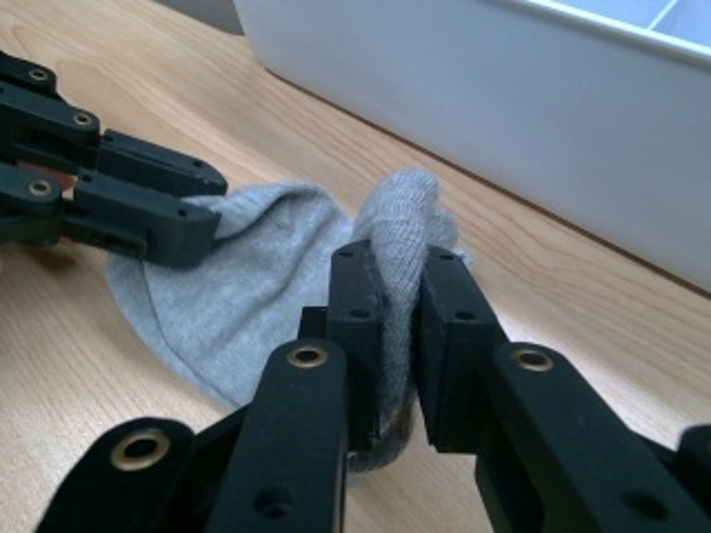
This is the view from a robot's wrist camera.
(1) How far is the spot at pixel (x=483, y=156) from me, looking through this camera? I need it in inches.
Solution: 7.2 inches
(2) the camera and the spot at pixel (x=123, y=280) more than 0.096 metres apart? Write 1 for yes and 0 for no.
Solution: 1
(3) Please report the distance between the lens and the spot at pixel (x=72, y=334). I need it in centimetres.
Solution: 17.3 centimetres
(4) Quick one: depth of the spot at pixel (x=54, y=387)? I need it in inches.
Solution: 6.4 inches
